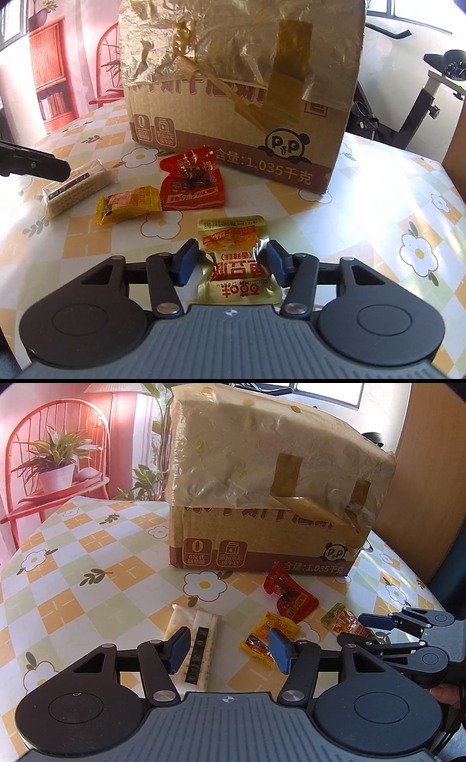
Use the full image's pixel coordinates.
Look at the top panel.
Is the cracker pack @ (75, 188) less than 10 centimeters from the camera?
no
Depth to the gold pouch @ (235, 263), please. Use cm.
Close to 12.9 centimeters.
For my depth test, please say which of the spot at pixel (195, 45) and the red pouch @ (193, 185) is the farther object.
It's the red pouch @ (193, 185).
